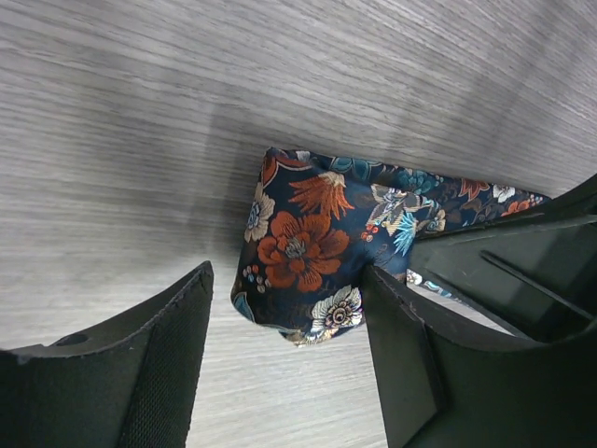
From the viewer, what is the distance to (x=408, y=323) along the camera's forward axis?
0.093 metres

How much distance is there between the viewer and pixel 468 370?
0.063 metres

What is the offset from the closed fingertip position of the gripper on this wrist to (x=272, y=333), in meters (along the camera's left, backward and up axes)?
(0.011, -0.052, -0.041)

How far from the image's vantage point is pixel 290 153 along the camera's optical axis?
0.481 ft

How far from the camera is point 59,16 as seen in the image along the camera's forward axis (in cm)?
10.5

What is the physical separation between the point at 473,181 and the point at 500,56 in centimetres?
7.0

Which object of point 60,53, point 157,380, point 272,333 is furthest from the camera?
point 272,333

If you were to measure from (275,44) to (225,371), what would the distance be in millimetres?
161

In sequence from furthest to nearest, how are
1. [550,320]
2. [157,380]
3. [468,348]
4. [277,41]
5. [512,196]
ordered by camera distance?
[512,196]
[550,320]
[277,41]
[157,380]
[468,348]

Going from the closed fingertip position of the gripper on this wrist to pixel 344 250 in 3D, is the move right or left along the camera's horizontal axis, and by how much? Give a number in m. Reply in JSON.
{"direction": "right", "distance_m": 0.020}

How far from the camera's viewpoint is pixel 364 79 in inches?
6.41

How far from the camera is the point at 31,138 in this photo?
11.4 centimetres

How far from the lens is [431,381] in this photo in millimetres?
79

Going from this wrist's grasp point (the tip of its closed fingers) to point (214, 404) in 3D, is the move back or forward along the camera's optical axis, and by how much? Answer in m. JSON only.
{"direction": "forward", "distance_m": 0.053}

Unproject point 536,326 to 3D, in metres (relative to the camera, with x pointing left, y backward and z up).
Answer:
(-0.110, -0.168, -0.046)

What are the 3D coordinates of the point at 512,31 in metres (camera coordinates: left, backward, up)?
(-0.114, -0.193, 0.104)

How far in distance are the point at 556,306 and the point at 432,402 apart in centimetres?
12.2

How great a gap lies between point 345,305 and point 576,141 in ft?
0.795

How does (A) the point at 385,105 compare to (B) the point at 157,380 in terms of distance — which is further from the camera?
(A) the point at 385,105

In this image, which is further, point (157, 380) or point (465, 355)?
point (157, 380)

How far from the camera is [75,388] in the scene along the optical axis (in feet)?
0.173

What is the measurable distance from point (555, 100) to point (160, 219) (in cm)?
25.3

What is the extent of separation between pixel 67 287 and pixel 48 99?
6.9cm

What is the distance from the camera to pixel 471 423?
0.066 m

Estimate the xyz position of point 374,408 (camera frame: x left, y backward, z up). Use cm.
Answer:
(-6.0, -29.1, -14.6)

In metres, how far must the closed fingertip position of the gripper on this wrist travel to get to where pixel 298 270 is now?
0.013

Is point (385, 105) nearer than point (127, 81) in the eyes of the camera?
No
